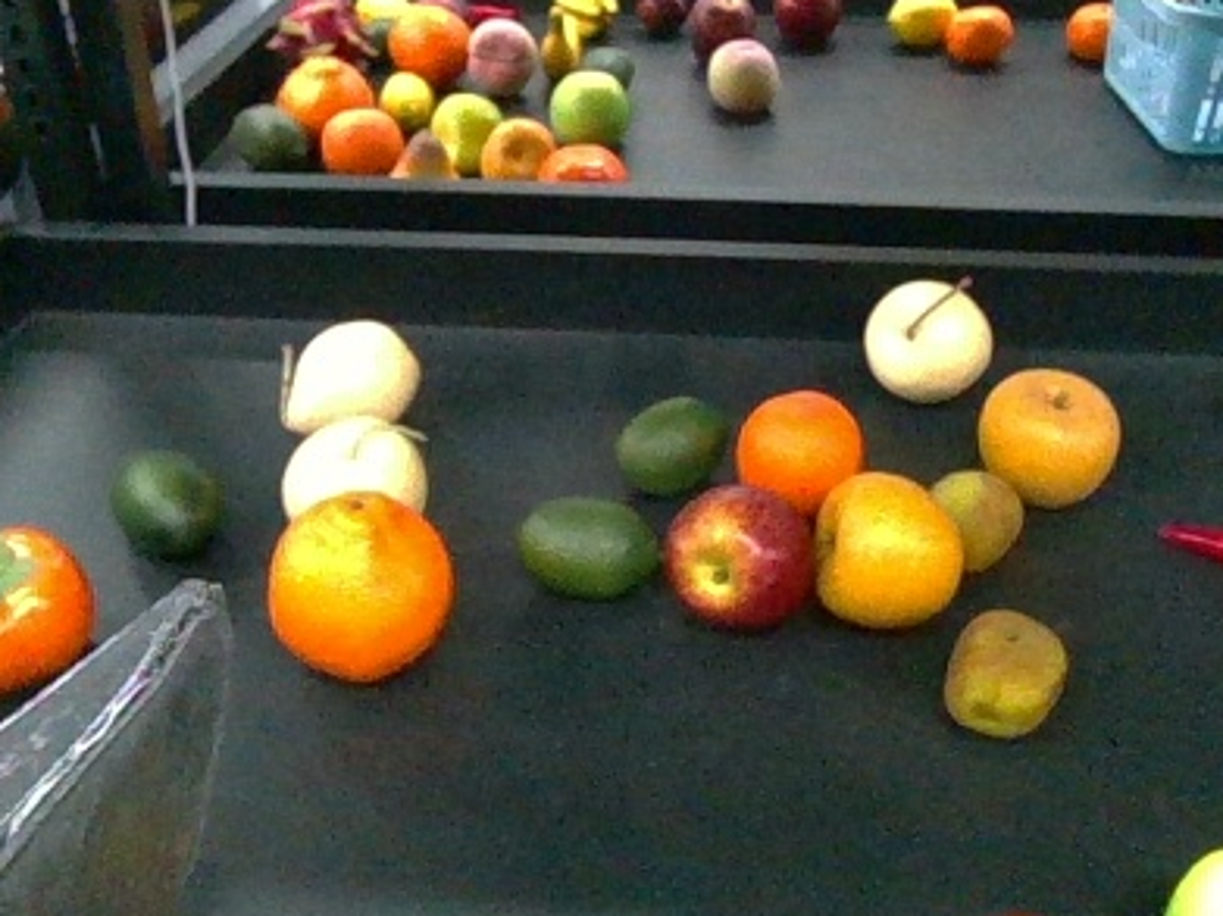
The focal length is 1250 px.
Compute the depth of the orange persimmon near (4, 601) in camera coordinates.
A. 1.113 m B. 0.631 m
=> B.
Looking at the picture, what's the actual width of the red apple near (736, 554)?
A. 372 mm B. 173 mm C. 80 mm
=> C.
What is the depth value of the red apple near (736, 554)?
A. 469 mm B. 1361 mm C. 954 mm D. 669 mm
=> D.
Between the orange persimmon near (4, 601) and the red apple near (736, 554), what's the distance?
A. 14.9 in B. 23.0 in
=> A.
